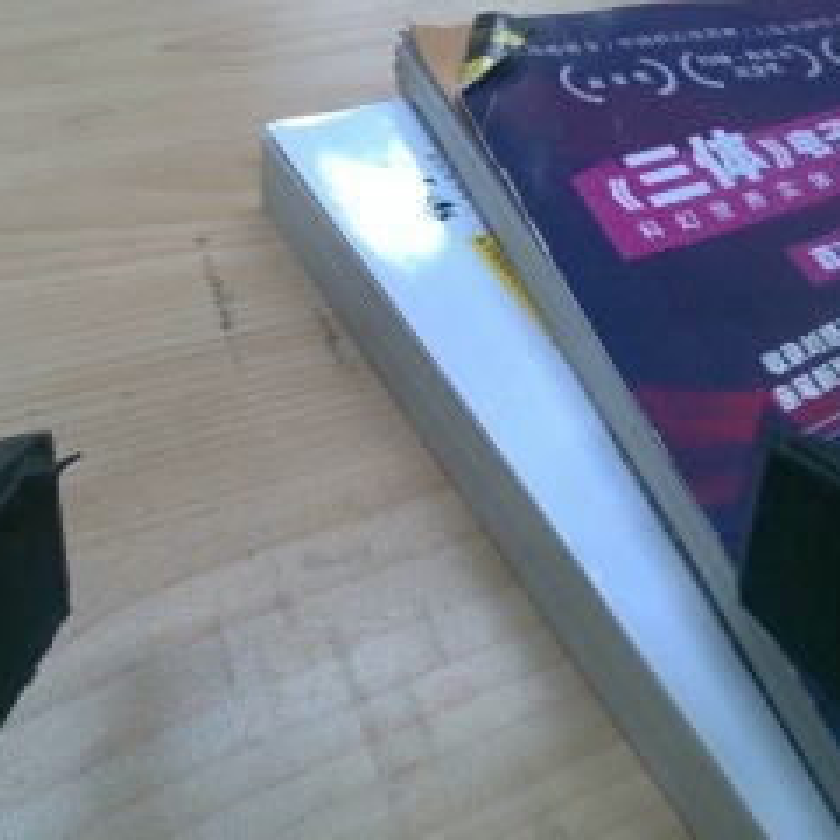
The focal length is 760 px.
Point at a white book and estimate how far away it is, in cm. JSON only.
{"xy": [376, 218], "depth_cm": 15.9}
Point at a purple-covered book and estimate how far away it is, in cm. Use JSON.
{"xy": [778, 162], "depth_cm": 16.6}
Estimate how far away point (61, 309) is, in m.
0.17
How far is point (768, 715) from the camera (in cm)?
10.8
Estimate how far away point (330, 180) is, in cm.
16.5
